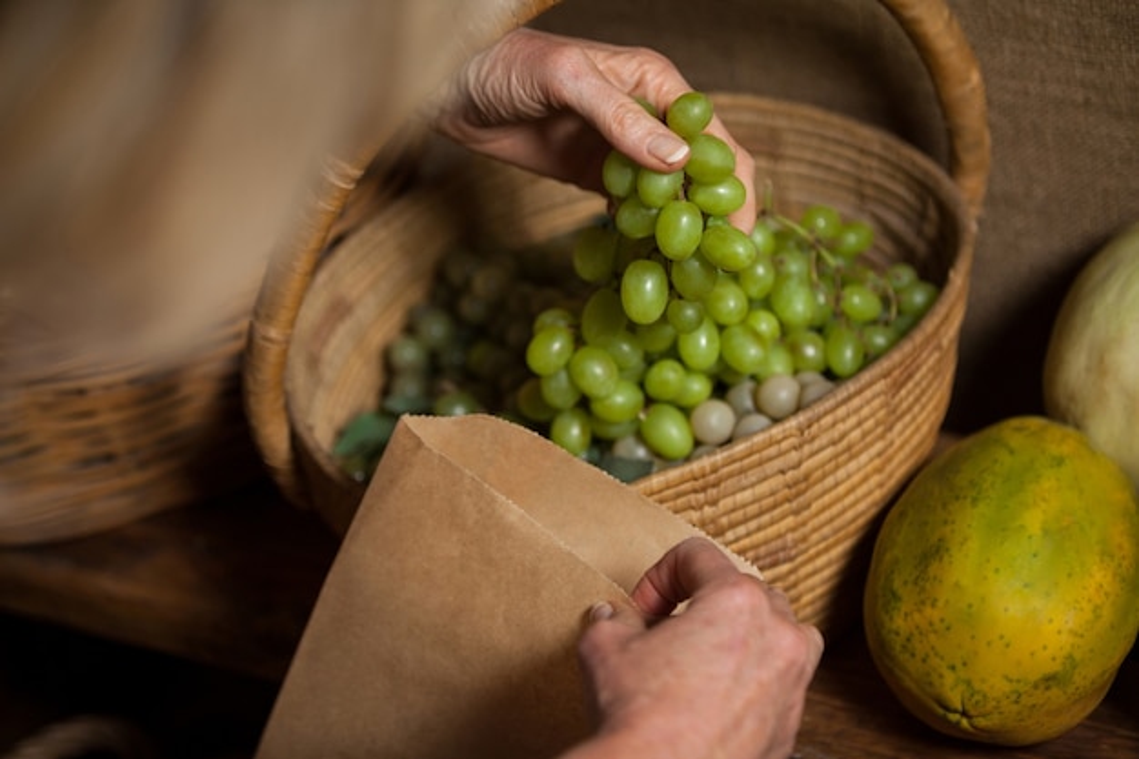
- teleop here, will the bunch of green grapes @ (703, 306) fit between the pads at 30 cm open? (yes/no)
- yes
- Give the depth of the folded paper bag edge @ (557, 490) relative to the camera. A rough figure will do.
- approx. 69 cm
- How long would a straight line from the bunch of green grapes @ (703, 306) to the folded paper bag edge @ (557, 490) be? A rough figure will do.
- approx. 14 cm
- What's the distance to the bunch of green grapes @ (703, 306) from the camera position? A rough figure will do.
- approx. 80 cm
